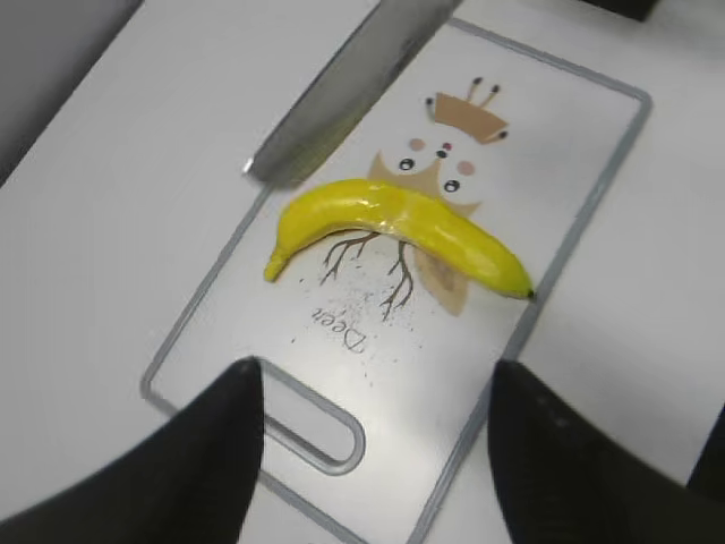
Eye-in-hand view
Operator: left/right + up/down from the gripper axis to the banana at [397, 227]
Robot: Right 0.017 m, down 0.039 m
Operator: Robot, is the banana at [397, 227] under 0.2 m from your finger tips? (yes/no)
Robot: No
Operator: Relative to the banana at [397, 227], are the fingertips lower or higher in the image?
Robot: Lower
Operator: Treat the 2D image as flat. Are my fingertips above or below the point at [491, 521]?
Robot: Above
